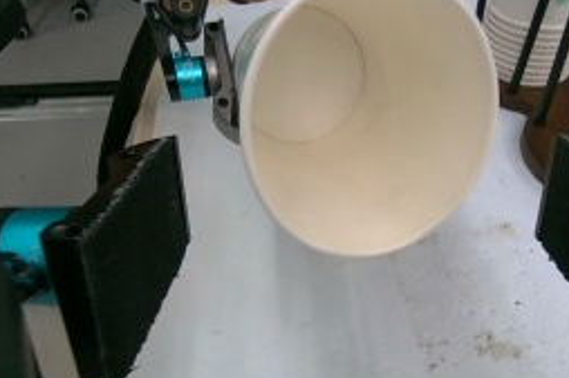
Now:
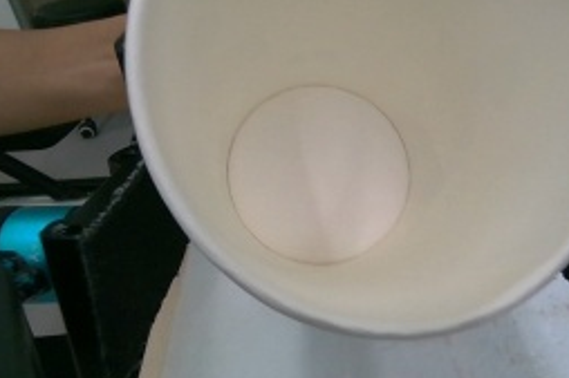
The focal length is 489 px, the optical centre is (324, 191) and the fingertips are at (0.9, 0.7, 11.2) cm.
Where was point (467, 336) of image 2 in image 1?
[409, 254]
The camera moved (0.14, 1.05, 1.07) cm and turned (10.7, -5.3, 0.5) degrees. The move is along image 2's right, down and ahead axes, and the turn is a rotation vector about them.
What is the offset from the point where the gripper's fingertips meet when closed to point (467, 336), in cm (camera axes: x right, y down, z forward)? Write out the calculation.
Same point in image 1: (409, 254)
Lens distortion: small, but there's too little parallax to triangulate reliably
Depth ≈ 23.9 cm
Right of the camera = (x - centre x) × depth / focal length = (467 - 324) × 23.9 / 489 = 7.0 cm
Down from the camera = (y - centre y) × depth / focal length = (336 - 191) × 23.9 / 489 = 7.1 cm
From the fingertips = (right, down, depth) - fingertips = (7.0, 7.1, 23.9) - (0.9, 0.7, 11.2) = (6.1, 6.4, 12.7) cm
Would closing now pinch that exact spot? no
